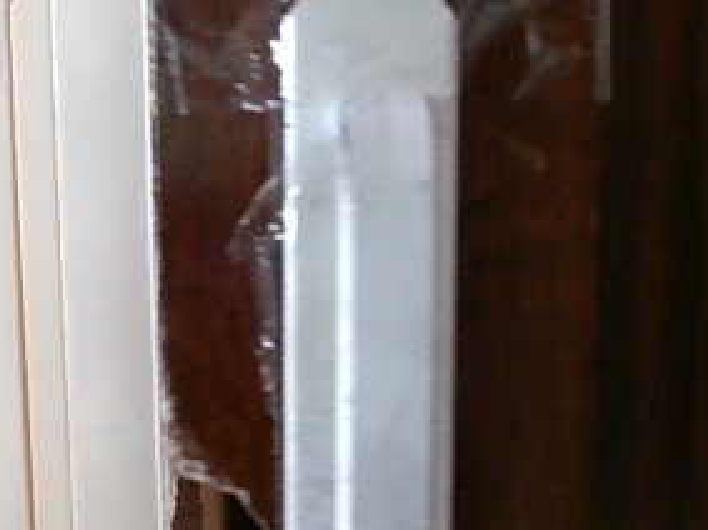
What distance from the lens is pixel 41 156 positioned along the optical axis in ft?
0.954

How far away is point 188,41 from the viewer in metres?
0.175

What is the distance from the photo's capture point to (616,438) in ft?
1.000

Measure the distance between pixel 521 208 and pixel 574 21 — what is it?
35 mm

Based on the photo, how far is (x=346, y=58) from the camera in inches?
5.94

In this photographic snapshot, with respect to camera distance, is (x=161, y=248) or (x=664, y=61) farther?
(x=664, y=61)

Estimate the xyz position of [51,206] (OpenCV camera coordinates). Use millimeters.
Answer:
(-91, -17, 292)

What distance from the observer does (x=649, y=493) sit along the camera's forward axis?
0.306 meters

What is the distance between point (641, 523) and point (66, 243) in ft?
0.656

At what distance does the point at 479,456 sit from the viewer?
7.20 inches

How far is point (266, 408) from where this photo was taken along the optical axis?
7.10 inches

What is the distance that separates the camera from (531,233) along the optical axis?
0.596ft

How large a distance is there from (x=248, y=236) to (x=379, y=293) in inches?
1.57

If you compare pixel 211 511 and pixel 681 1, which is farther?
pixel 681 1

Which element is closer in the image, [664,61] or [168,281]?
[168,281]

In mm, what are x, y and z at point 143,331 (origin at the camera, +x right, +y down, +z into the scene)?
(-64, 20, 294)

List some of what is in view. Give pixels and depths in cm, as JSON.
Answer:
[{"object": "white bar handle", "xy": [366, 448], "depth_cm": 14.8}]
